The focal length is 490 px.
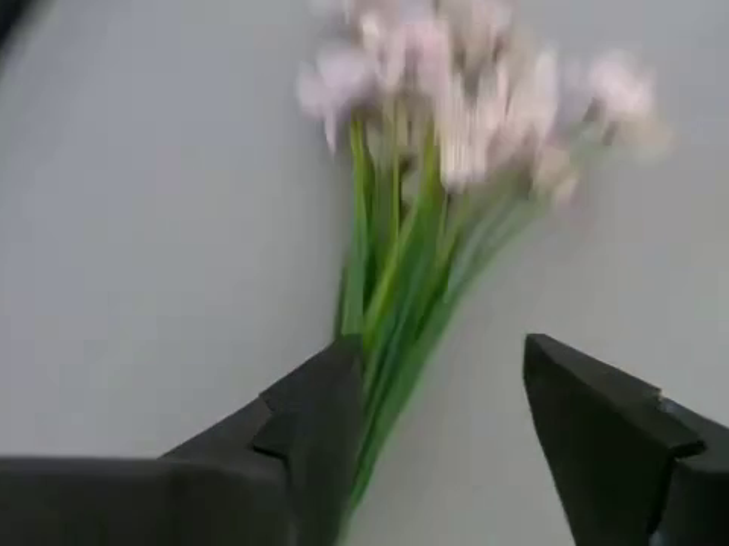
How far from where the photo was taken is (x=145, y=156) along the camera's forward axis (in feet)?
0.548

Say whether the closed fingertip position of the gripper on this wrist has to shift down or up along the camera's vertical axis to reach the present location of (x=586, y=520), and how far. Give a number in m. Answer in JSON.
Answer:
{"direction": "down", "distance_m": 0.021}

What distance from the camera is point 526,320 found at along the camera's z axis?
0.181 meters

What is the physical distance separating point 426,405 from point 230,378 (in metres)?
0.064

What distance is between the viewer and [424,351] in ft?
0.537

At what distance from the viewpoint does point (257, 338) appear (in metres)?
0.160

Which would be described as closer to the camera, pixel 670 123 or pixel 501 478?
pixel 501 478

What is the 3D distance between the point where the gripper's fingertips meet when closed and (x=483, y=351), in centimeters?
7.2

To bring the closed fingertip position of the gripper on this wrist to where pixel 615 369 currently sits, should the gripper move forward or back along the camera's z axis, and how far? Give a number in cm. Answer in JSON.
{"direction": "back", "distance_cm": 2.6}

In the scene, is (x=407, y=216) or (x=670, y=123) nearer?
(x=407, y=216)

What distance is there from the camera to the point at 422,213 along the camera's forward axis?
0.166 meters

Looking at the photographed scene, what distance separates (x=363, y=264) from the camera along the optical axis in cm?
16.5

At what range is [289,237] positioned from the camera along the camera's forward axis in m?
0.171

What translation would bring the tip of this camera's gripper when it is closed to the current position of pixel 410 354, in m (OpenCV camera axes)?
(-0.003, 0.006, 0.052)

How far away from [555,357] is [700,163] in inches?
7.59

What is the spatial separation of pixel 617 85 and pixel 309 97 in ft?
0.386

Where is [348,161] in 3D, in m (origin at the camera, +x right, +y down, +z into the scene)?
(-0.005, -0.041, 0.182)

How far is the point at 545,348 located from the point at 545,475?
3.84 inches

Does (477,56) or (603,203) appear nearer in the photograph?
(477,56)

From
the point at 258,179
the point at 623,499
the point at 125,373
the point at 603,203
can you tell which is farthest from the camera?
the point at 603,203

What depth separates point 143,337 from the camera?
15.4 centimetres

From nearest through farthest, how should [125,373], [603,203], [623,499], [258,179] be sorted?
1. [623,499]
2. [125,373]
3. [258,179]
4. [603,203]

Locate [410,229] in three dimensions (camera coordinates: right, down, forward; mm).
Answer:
(16, -14, 164)

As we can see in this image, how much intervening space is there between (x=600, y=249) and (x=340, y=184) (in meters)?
0.110

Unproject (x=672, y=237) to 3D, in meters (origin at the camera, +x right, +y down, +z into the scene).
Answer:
(0.135, -0.016, 0.206)

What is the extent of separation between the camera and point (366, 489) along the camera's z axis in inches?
6.11

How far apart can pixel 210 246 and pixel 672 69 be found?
0.231 meters
